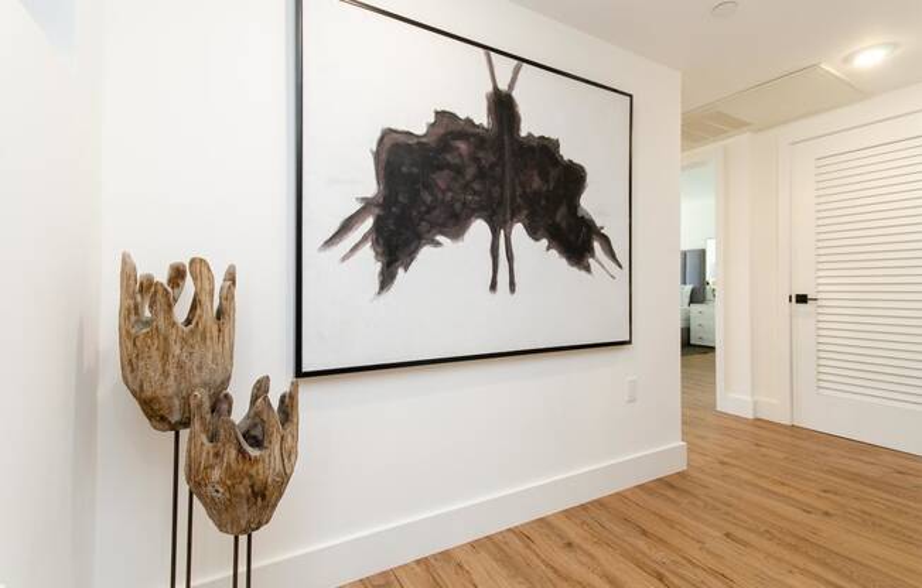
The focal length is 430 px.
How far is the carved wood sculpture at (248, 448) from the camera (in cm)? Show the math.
Edge pixels: (260, 377), (259, 530)
Real size: about 34.4 cm
Size in pixels = sqrt((260 - 259)^2 + (530 - 377)^2) = 153 px
Depth = focal length * real size / size in pixels = 430 * 34.4 / 153 = 96.7 cm
